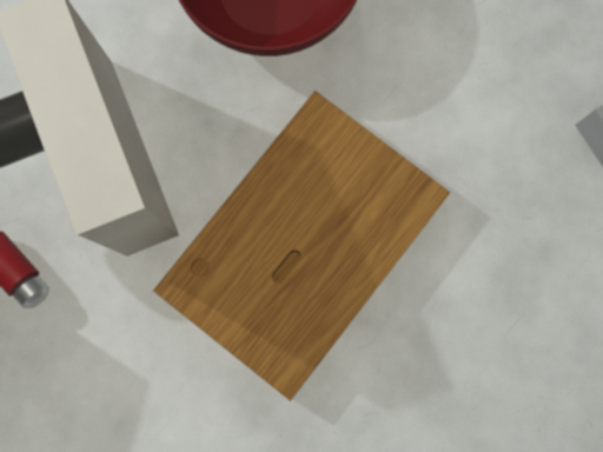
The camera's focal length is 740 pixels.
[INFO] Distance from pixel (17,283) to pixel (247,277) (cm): 13.5 cm
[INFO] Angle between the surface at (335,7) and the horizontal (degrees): 44 deg
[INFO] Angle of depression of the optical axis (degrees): 82 deg
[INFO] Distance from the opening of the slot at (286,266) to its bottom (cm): 1.2 cm
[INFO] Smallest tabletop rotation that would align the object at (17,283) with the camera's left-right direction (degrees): 47 deg
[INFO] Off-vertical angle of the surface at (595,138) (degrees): 0 deg
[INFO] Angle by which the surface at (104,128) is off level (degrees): 0 deg
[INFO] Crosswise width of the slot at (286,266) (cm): 0.8 cm
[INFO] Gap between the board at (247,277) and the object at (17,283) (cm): 6.4 cm
